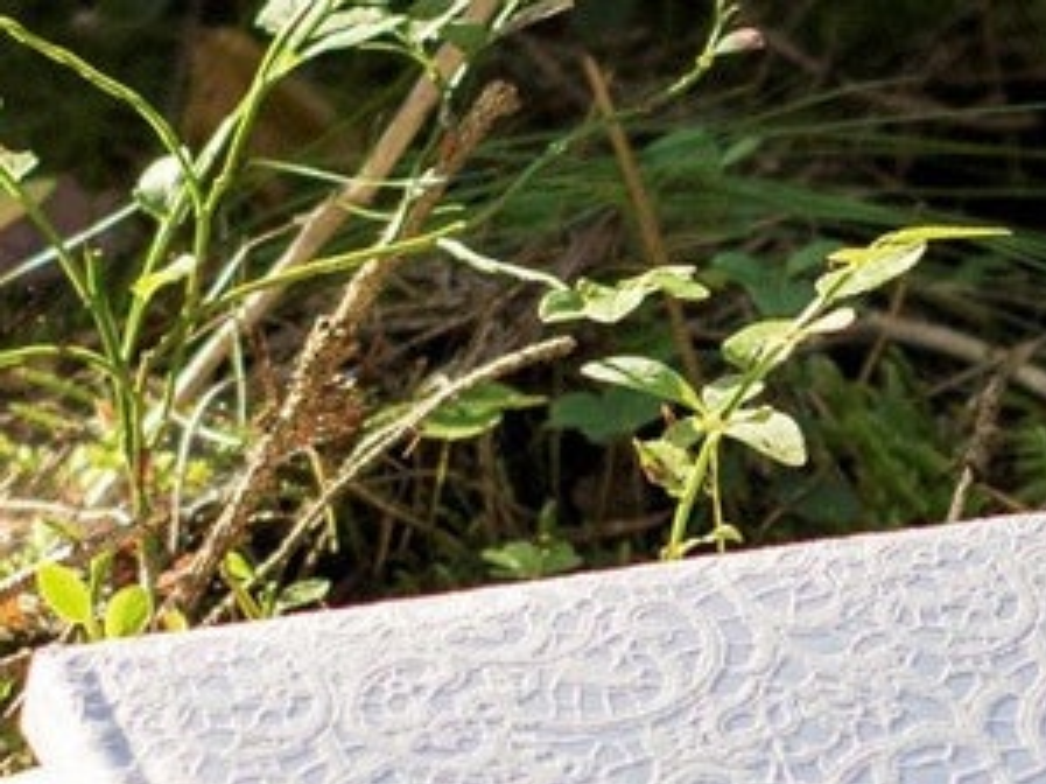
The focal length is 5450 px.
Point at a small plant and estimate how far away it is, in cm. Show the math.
Position in the image: (743, 379)
Endpoints: (638, 446), (988, 229)
Span in pixels = sqrt((988 - 638)^2 + (446 - 229)^2) = 412 px
True span: about 6.7 cm
Depth = focal length * true span / span in pixels = 5450 * 6.7 / 412 = 88.6 cm
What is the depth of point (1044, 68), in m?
1.198
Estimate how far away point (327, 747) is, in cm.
77.1
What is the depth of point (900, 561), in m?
0.815
